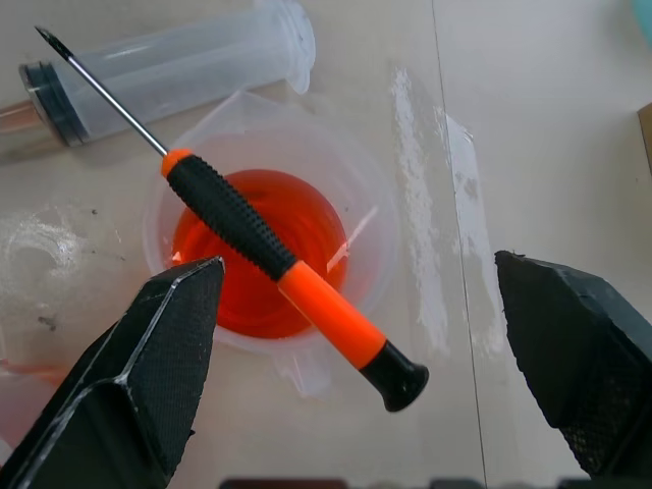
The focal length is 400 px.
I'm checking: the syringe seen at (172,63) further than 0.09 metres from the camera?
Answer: yes
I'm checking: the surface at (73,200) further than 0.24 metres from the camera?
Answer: no
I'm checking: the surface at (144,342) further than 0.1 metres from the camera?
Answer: no
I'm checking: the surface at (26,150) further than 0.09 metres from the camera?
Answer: yes
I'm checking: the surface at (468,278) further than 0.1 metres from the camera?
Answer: yes
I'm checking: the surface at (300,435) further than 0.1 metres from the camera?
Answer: yes
